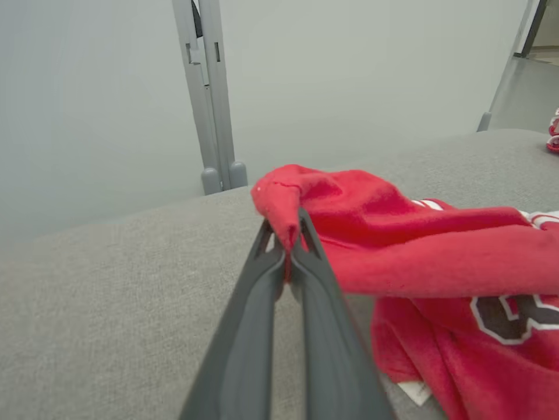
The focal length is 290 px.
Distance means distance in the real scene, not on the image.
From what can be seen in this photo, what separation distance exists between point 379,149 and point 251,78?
1.526 feet

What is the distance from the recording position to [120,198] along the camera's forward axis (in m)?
0.61

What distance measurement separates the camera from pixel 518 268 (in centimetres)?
13.4

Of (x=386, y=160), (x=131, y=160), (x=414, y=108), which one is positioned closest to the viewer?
(x=386, y=160)

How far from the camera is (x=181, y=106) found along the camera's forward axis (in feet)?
1.86

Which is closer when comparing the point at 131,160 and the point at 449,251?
the point at 449,251

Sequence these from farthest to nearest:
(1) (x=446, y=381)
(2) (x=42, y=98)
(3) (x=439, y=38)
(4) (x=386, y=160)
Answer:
1. (3) (x=439, y=38)
2. (2) (x=42, y=98)
3. (4) (x=386, y=160)
4. (1) (x=446, y=381)

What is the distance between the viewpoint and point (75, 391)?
0.547 feet

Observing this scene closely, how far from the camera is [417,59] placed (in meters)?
0.74

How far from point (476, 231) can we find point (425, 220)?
26 millimetres

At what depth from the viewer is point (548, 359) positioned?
0.431ft

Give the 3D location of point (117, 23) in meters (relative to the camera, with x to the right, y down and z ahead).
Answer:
(-0.269, -0.312, 0.452)

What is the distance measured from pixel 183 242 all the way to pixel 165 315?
0.262ft

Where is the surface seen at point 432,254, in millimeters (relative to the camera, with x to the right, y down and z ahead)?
(68, 20, 126)

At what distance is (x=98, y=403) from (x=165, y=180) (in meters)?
0.53

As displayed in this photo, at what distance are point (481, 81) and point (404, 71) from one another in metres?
0.35

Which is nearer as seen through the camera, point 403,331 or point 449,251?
point 449,251

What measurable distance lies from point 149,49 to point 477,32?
0.87m

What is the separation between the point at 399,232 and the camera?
0.471ft

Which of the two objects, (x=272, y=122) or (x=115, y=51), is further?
(x=272, y=122)

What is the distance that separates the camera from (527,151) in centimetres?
43.4

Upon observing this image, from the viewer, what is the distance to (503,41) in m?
0.84

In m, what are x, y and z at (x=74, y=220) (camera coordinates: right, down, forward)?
(-0.436, 0.023, 0.596)
